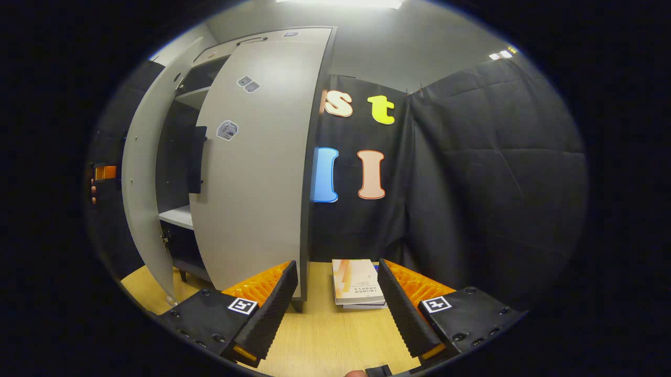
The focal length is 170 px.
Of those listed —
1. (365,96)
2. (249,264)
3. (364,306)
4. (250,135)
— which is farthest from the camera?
(365,96)

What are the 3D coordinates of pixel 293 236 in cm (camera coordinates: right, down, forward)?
(-9.3, 10.9, 34.1)

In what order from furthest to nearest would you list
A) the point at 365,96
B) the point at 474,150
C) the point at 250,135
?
the point at 365,96
the point at 474,150
the point at 250,135

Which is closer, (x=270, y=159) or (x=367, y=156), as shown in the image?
(x=270, y=159)

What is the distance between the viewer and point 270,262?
342mm

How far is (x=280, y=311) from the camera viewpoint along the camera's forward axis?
0.083m

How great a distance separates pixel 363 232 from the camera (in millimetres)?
923

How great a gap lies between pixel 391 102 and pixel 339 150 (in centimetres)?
62.0

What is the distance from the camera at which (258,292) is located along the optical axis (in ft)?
0.279

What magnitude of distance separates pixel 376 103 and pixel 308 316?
4.330 feet

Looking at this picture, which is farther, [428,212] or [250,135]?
[428,212]

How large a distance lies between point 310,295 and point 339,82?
1337 millimetres

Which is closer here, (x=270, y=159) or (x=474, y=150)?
(x=270, y=159)

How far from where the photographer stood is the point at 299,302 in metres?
0.419

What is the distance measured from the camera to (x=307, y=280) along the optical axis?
15.36 inches

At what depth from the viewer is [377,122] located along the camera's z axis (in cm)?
94.0

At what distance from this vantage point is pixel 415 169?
0.944 m

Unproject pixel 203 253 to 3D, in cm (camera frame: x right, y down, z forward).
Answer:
(-35.5, 18.5, 31.0)

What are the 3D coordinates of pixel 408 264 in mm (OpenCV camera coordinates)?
(442, 501, 859)

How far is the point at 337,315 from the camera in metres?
0.423

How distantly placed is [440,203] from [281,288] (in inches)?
34.15

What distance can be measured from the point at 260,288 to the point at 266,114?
334mm

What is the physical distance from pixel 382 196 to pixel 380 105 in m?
0.695
